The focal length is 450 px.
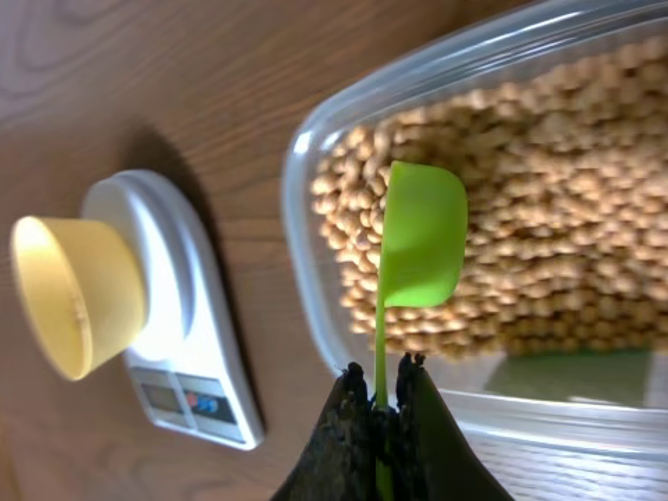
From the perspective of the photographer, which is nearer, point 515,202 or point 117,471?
point 515,202

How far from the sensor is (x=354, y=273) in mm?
170

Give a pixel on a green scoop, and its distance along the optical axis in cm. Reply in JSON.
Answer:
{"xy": [418, 237], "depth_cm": 12.2}

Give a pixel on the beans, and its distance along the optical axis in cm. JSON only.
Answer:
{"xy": [585, 209], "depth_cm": 12.7}

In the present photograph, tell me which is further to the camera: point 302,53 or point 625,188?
point 302,53

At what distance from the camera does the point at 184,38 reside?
309mm

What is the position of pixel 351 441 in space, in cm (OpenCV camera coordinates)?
(0.3, 3.0, 7.0)

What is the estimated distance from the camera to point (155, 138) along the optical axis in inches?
14.03

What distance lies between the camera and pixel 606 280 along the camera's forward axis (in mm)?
136

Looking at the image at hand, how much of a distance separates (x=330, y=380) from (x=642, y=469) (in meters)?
0.171

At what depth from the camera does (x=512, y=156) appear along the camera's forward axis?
13.5cm

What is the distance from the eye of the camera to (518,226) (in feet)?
0.463

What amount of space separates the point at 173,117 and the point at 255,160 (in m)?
0.091

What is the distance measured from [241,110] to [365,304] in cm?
17.4

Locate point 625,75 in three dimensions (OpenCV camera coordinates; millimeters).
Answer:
(77, -46, 112)

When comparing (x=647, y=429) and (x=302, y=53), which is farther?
(x=302, y=53)

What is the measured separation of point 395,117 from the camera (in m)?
0.150

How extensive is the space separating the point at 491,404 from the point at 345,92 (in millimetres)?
110

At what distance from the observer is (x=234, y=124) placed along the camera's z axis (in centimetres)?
29.5
